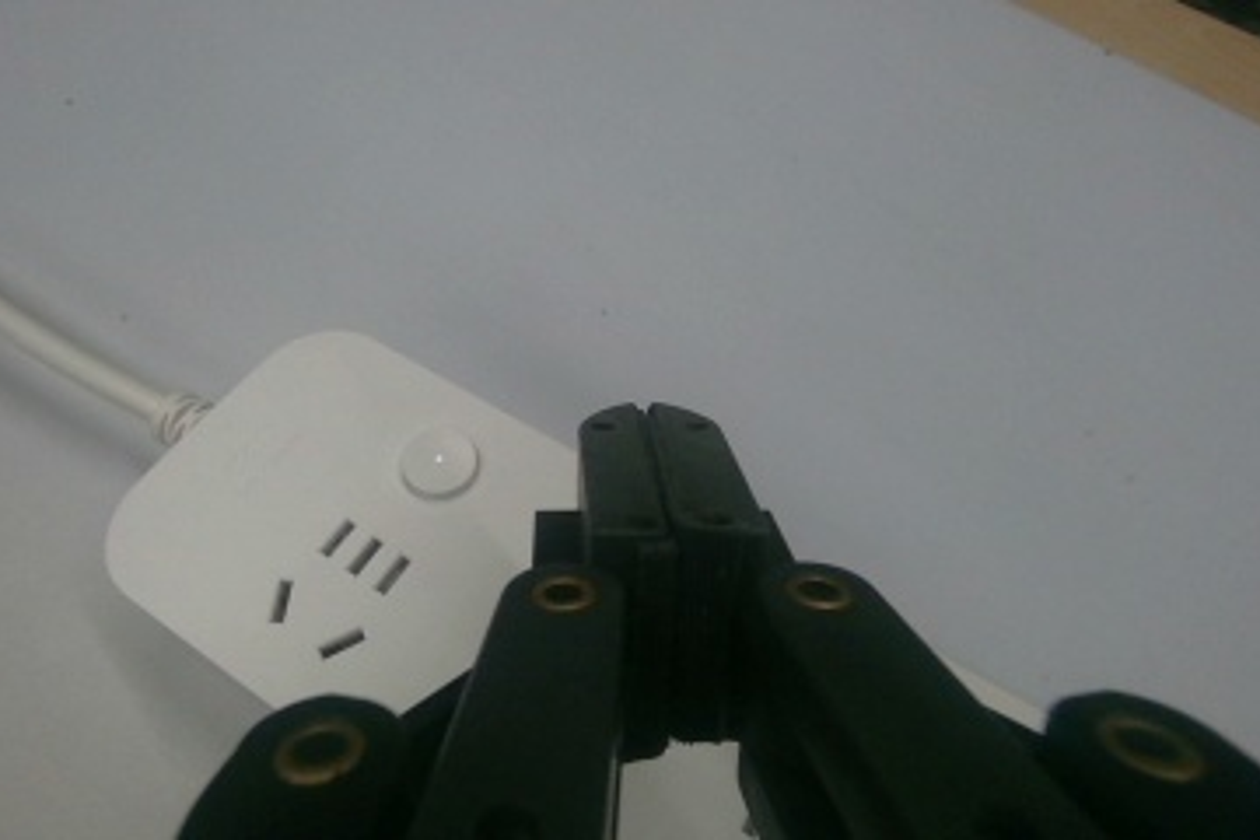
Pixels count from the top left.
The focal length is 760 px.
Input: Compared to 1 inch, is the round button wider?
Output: No.
